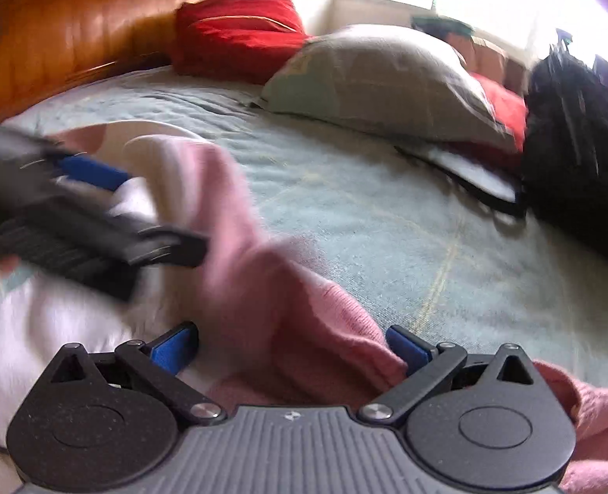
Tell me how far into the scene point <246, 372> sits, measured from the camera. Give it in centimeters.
11.7 cm

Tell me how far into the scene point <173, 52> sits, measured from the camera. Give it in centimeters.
72.3 cm

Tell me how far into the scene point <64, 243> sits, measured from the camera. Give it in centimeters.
7.3 cm

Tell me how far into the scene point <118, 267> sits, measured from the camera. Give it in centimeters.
8.8 cm

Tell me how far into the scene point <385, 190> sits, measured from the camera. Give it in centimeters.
29.9 cm

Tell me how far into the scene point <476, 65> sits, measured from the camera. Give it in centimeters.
110.8 cm

